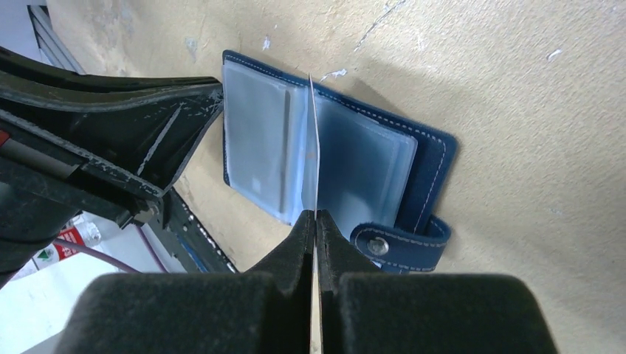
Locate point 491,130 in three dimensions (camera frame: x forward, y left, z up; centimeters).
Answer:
(12.1, -6.6, 2.0)

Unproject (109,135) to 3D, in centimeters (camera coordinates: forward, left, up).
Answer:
(17.2, 11.3, 2.6)

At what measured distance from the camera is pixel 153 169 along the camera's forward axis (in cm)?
19.8

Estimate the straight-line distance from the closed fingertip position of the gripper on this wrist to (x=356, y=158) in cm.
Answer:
3.6

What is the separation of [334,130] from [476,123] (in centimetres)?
6.8

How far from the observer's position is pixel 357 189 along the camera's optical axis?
6.59 inches

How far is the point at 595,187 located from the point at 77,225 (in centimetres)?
91.5

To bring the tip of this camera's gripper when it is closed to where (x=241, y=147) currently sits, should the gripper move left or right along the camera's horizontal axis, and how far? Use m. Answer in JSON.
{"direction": "left", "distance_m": 0.051}

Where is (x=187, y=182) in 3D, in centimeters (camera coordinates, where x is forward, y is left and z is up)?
(33.2, 13.6, 0.0)

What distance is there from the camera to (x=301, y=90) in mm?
171

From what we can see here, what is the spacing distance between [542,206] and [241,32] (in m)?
0.182

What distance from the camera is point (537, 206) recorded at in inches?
4.72

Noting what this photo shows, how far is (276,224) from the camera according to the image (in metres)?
0.246

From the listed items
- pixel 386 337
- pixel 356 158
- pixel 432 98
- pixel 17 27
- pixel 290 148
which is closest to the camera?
pixel 386 337

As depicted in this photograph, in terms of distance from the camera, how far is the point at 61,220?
0.174 meters

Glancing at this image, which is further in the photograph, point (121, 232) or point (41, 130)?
point (121, 232)

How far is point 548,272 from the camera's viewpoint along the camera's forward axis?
0.126 metres

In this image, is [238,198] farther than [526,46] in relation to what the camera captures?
Yes

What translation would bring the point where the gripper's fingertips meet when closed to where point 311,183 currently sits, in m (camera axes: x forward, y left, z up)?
(0.038, 0.003, 0.015)

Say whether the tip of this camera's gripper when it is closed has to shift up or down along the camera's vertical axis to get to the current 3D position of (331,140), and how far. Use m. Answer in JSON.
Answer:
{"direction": "up", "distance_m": 0.037}

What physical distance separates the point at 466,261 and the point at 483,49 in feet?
0.302

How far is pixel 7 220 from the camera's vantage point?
0.509 feet

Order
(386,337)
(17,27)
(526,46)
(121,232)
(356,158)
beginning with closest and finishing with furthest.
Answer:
(386,337) → (526,46) → (356,158) → (17,27) → (121,232)

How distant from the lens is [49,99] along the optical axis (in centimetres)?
14.2

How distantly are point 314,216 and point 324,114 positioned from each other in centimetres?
6.0

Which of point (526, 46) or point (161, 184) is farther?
point (161, 184)

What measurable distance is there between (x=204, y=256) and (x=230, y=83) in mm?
233
